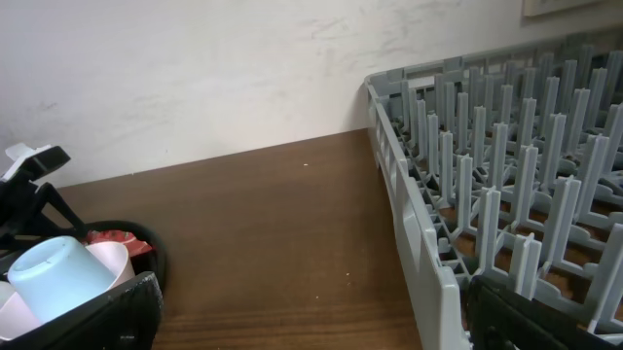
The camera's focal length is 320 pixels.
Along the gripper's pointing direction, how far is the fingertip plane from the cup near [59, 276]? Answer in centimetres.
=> Around 14.4 cm to go.
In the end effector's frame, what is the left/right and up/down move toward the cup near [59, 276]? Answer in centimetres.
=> Go 22.5 cm to the left and 13.0 cm down.
